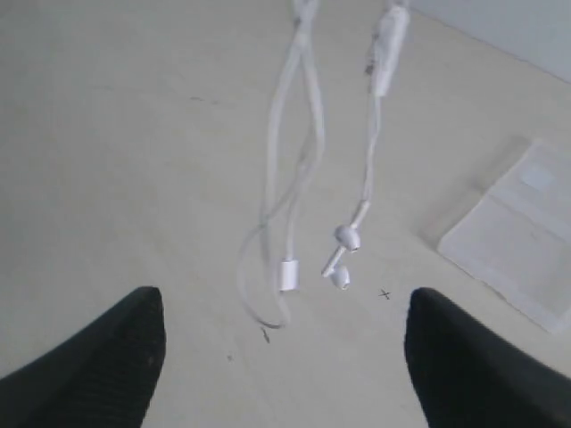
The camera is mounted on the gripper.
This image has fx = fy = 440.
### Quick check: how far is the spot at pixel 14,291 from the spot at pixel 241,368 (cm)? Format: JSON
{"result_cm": 21.0}

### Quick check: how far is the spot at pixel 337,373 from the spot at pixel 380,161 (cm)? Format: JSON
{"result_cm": 22.8}

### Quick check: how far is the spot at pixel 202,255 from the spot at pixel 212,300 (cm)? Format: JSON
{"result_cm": 4.6}

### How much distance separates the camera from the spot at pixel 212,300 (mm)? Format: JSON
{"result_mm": 375}

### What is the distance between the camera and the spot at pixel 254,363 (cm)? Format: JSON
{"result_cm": 34.2}

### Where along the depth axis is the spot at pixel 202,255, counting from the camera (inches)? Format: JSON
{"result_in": 15.8}

